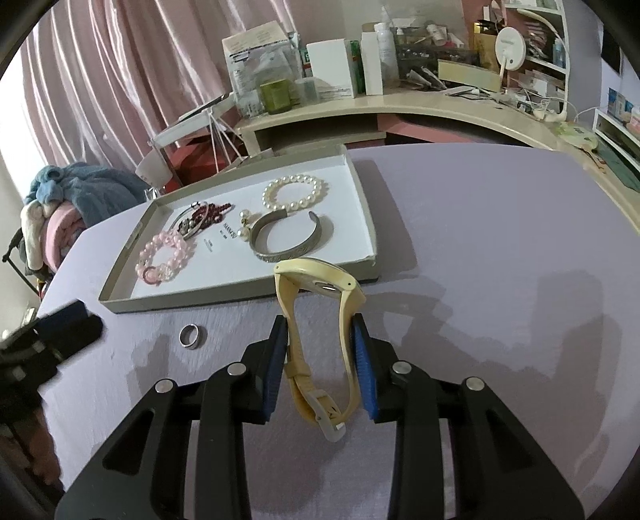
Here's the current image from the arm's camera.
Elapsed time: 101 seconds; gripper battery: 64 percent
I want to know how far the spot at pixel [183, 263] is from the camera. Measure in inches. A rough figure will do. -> 9 in
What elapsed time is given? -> The elapsed time is 101 seconds.
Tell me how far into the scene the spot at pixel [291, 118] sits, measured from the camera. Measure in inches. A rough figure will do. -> 22 in
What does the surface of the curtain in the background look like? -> It is shiny and hangs in vertical folds.
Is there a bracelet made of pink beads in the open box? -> Yes, there is.
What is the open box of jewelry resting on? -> A table covered with pale purple cloth
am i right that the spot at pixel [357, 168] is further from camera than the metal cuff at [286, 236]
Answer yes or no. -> yes
